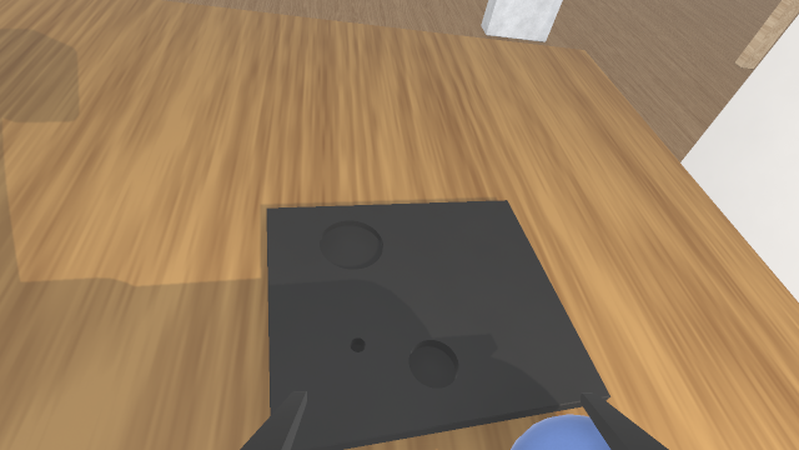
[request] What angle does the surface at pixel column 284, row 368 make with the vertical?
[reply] About 90 degrees
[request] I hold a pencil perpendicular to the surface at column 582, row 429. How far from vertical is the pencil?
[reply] About 40 degrees
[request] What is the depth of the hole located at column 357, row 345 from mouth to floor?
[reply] About 0.006 metres
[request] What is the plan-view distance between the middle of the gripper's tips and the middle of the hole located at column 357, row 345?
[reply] About 0.046 metres
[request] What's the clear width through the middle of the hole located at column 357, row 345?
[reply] About 0.007 metres
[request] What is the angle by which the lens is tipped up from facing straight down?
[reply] About 44 degrees
